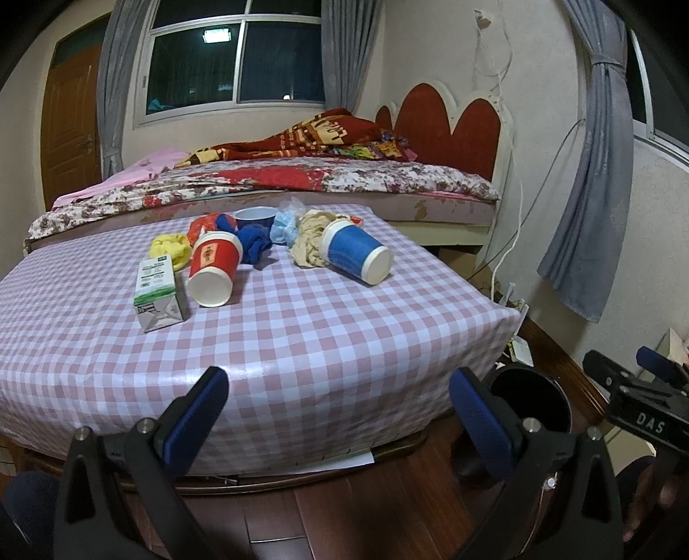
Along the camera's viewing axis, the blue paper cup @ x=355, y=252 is 321 millimeters out.
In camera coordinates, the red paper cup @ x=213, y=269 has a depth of 262 millimeters.
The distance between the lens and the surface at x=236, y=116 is 1604 millimeters.
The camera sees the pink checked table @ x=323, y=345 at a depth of 243 millimeters.
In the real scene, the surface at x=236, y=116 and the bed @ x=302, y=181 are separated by 1537 millimeters, point to point.
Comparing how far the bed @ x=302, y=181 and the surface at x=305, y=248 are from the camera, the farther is the bed @ x=302, y=181.
